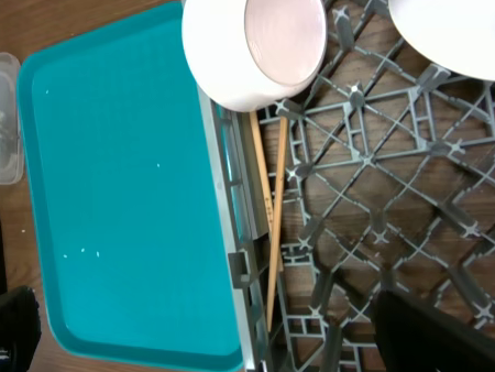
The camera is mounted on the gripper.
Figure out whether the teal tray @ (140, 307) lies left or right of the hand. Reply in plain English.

Aligning the TCP with the teal tray @ (140, 307) requires a shift to the left.

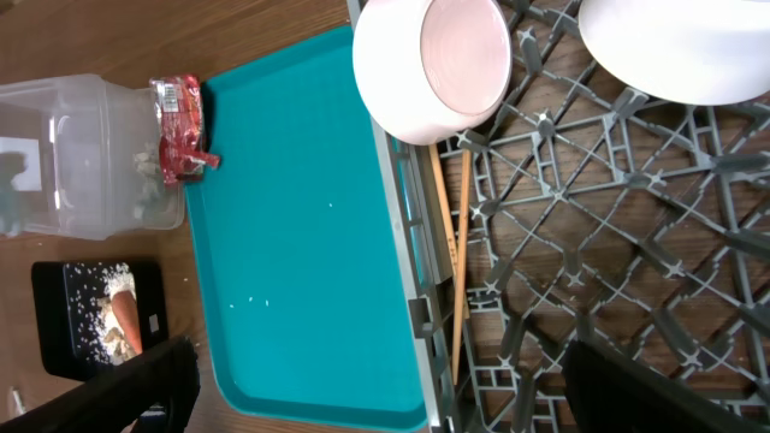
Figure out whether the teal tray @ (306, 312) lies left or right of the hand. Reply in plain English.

Aligning the TCP with the teal tray @ (306, 312) requires a shift to the left.

